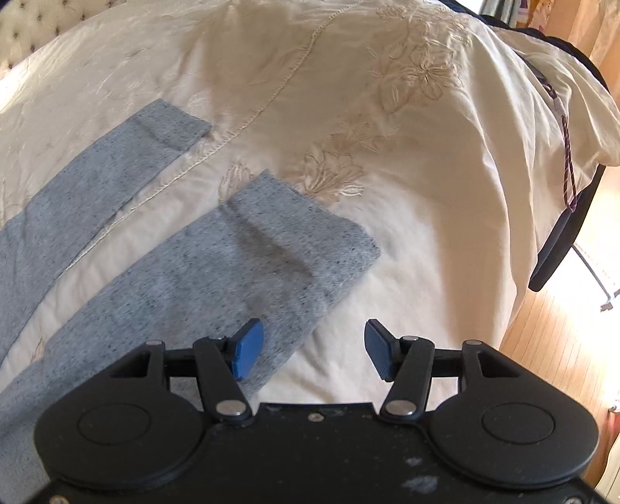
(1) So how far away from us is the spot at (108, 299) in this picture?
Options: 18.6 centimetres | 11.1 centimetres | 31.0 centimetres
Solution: 18.6 centimetres
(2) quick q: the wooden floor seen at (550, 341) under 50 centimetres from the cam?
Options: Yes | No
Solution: No
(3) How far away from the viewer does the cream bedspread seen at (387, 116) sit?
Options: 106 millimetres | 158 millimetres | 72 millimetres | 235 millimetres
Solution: 235 millimetres
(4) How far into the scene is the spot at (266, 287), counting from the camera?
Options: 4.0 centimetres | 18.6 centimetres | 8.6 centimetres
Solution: 18.6 centimetres
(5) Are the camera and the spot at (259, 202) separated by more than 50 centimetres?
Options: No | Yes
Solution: No
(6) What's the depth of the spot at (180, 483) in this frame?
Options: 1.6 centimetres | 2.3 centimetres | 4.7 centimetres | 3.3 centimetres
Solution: 3.3 centimetres
